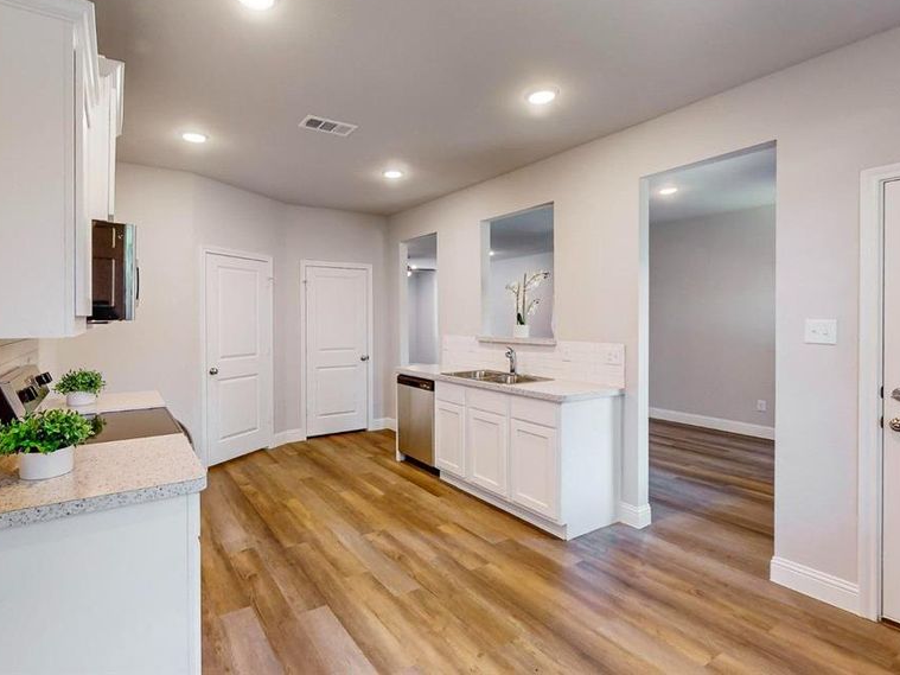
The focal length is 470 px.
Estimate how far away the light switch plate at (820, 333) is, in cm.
227.1
